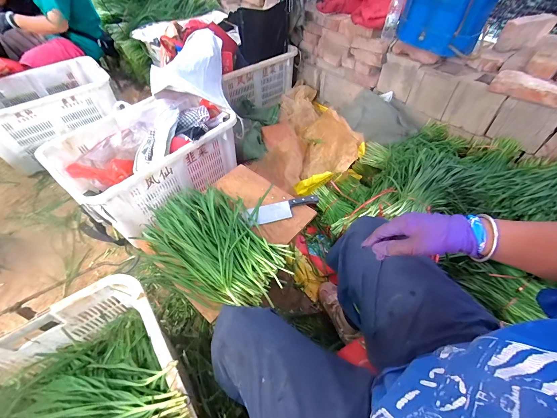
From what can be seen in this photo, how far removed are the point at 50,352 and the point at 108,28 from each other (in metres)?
2.411

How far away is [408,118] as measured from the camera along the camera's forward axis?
1313 mm

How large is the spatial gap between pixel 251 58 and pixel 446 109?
1079mm

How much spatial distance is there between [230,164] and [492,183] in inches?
41.71

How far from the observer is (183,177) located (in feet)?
3.447

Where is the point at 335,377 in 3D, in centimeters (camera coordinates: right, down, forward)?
(9.1, 26.7, 40.9)

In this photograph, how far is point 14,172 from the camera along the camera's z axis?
1.482m

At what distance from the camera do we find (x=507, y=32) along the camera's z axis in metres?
1.103

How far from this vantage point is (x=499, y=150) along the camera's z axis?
1.079m

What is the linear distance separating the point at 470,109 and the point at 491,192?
518 millimetres

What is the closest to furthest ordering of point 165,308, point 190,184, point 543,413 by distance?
point 543,413 < point 165,308 < point 190,184

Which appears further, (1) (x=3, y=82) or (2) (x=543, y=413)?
(1) (x=3, y=82)

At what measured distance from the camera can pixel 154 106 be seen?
3.818ft

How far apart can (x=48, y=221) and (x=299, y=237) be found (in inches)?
46.89

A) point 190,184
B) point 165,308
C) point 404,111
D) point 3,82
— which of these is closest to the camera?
point 165,308

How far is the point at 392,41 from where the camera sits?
1.362 metres

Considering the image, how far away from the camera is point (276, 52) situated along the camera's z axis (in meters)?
1.629

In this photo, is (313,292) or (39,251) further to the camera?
(39,251)

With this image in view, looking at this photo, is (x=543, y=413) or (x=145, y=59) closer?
(x=543, y=413)

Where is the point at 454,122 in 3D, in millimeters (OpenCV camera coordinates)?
(844, -414, 1244)

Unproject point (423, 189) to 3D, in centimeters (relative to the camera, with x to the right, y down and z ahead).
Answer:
(43.4, -5.8, 77.6)

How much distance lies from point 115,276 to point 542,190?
4.312ft

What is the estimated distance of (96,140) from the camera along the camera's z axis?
3.746 feet
